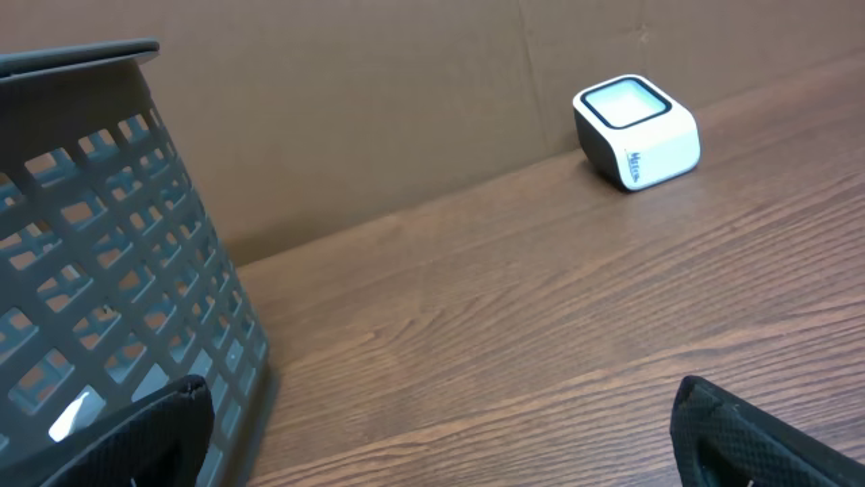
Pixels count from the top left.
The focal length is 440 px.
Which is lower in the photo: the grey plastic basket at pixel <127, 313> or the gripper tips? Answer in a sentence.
In the photo, the gripper tips appear lower than the grey plastic basket at pixel <127, 313>.
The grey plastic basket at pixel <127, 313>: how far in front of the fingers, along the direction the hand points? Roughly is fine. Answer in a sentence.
The approach depth from the fingertips to the grey plastic basket at pixel <127, 313> is about 12 centimetres.
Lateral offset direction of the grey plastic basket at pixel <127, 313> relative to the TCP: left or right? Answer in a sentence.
The lateral correction needed for the grey plastic basket at pixel <127, 313> is to the left.
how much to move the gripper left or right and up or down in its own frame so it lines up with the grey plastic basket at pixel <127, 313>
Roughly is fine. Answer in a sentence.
To center the grey plastic basket at pixel <127, 313> on the tool axis, the gripper moves 16 centimetres left and 6 centimetres down.
